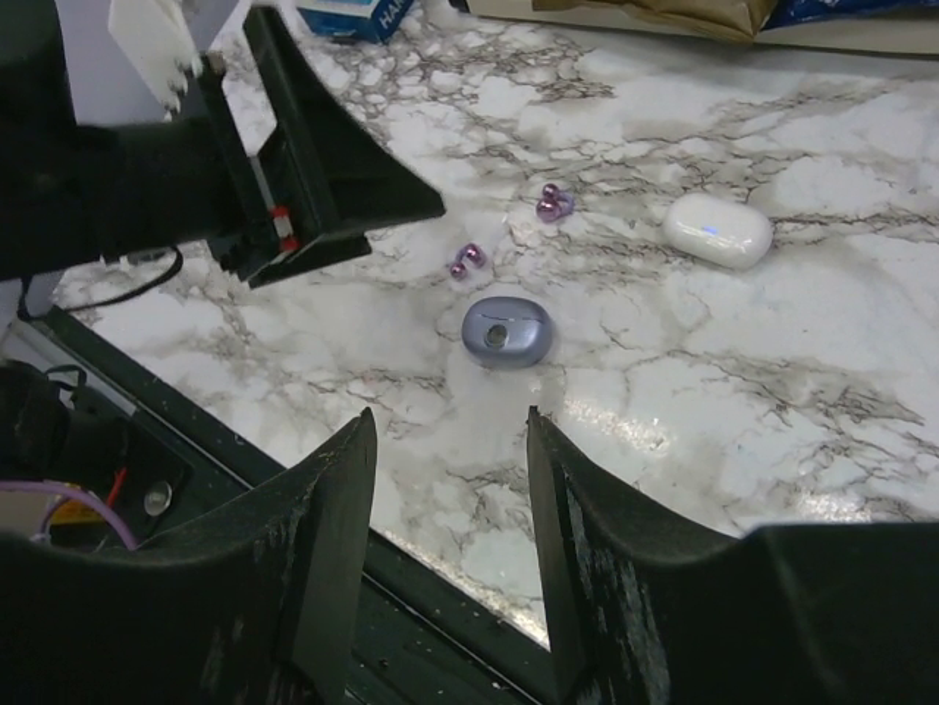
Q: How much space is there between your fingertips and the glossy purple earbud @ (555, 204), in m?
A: 0.310 metres
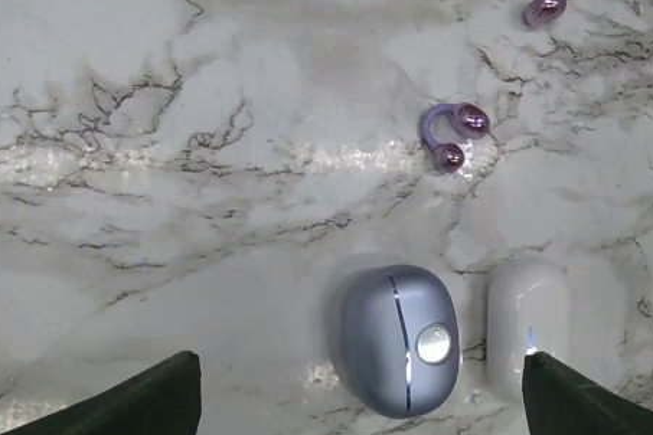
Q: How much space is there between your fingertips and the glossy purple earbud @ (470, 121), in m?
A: 0.133 metres
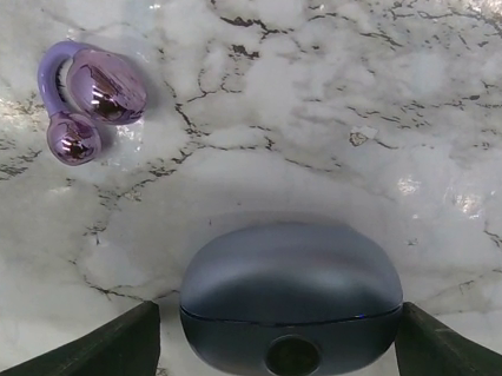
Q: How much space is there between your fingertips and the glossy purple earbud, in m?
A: 0.082 metres
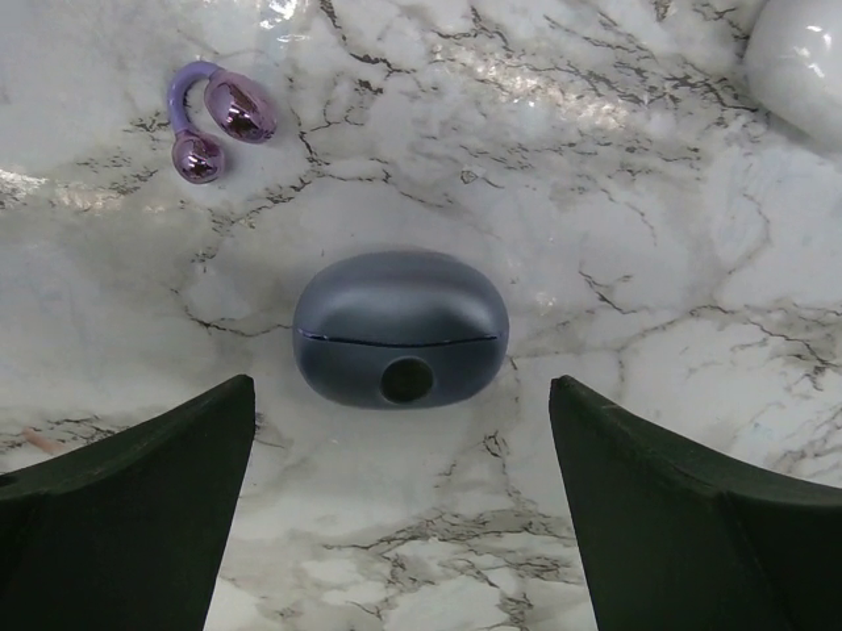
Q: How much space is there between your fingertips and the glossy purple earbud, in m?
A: 0.085 metres
